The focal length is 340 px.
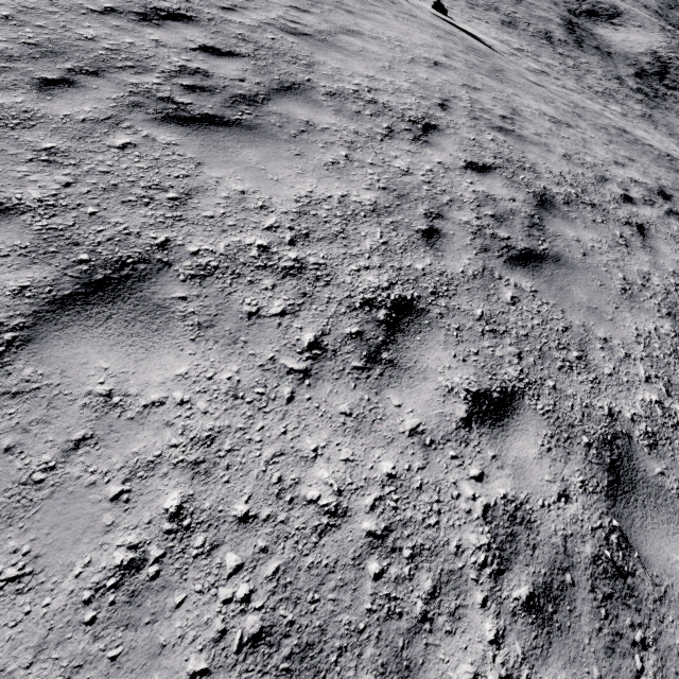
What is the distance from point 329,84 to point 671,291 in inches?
234

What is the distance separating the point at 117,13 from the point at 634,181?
10231mm

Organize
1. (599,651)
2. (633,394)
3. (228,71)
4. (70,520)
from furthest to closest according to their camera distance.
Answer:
(228,71), (633,394), (599,651), (70,520)

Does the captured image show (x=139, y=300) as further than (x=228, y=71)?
No

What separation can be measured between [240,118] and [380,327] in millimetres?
3179

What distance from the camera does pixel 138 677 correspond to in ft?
4.55

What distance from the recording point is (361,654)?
163cm

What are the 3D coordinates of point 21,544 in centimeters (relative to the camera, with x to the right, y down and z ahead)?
(-141, 91, 151)

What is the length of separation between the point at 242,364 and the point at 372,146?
373 centimetres

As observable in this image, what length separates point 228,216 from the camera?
3045mm

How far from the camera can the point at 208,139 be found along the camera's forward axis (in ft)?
11.9

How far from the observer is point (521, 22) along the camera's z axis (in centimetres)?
4744

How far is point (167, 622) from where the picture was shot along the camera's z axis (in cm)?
150

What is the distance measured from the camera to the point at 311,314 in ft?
8.80

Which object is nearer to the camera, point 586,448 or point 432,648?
point 432,648

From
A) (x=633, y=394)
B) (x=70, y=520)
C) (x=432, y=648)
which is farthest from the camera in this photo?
(x=633, y=394)

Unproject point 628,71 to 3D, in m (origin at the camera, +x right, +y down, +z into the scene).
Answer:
(45.05, -41.75, 52.91)

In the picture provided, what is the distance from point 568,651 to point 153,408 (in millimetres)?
2720

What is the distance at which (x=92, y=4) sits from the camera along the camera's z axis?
455 centimetres

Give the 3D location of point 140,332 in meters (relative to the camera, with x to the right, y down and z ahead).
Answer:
(-1.30, -0.04, 2.21)

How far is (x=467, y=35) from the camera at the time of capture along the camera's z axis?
65.8 feet

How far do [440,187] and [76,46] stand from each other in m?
4.58

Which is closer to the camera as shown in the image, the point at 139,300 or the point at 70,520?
the point at 70,520
